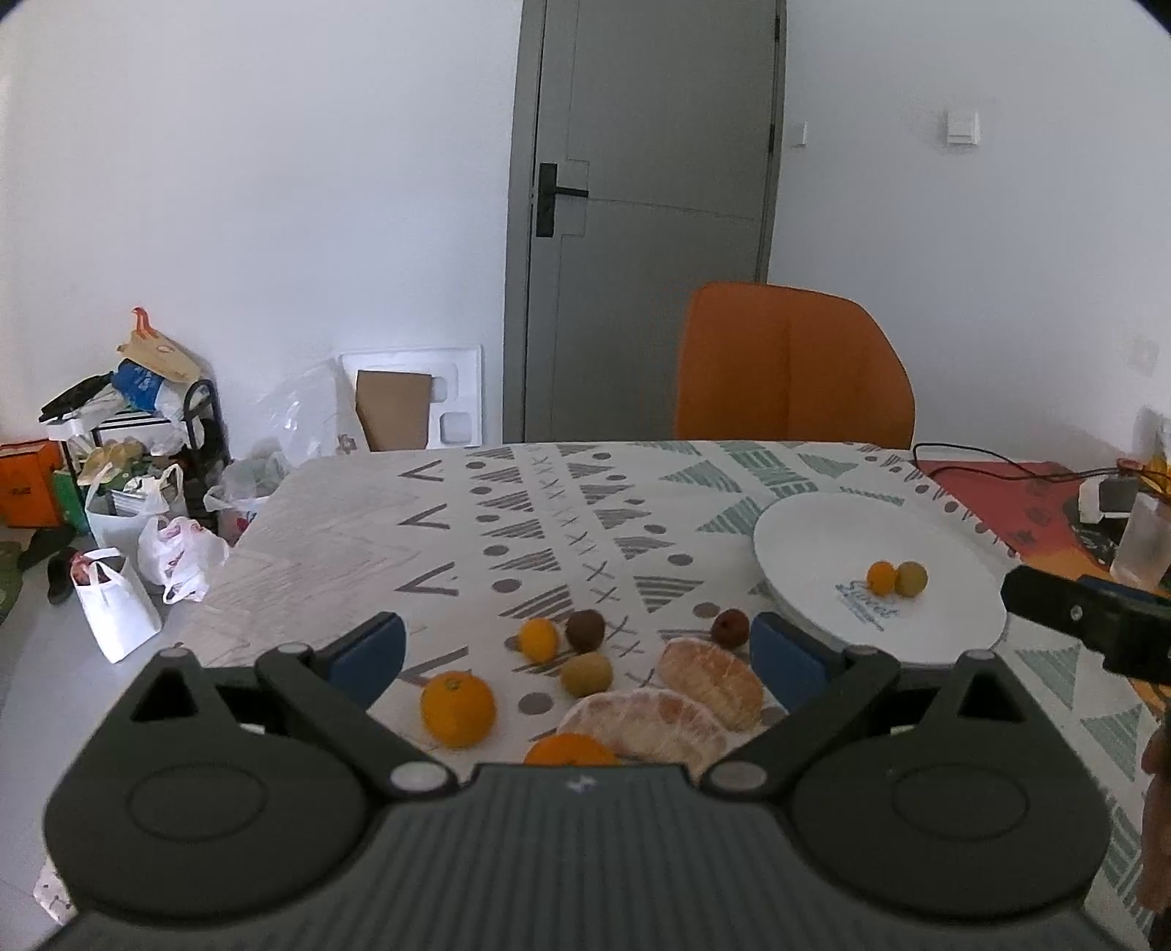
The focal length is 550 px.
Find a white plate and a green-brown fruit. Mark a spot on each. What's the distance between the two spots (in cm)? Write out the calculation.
White plate: pixel (819, 543), depth ~ 40.5 cm
Green-brown fruit: pixel (587, 675), depth ~ 27.8 cm
Gap across the image ~ 19.5 cm
Depth gap = 40.5 - 27.8 = 12.7 cm
Distance = sqrt(gap across the image**2 + depth gap**2) = sqrt(19.5**2 + 12.7**2) = 23.3 cm
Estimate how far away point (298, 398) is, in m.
1.457
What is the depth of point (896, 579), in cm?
36.0
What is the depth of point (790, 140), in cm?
145.1
